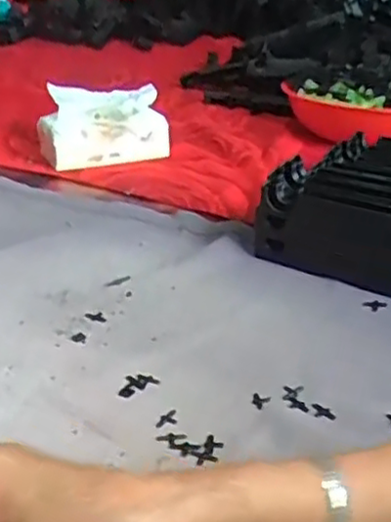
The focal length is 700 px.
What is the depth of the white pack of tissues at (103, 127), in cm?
98.0
